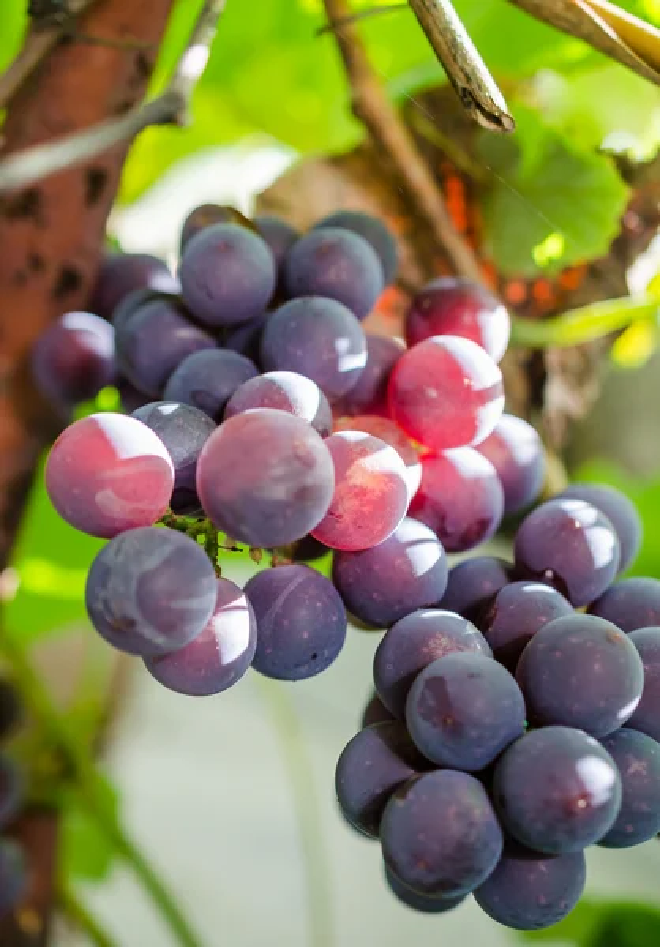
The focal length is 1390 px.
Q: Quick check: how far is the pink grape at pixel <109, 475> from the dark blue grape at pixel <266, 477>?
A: 2.4 cm.
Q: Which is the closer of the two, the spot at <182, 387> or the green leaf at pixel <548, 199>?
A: The spot at <182, 387>.
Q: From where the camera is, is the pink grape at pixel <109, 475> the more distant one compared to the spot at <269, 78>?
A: No.
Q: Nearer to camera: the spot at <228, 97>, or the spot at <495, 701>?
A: The spot at <495, 701>.
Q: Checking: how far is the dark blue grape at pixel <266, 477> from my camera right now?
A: 18.5 cm.
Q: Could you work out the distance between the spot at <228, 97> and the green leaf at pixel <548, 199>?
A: 13.9 cm.
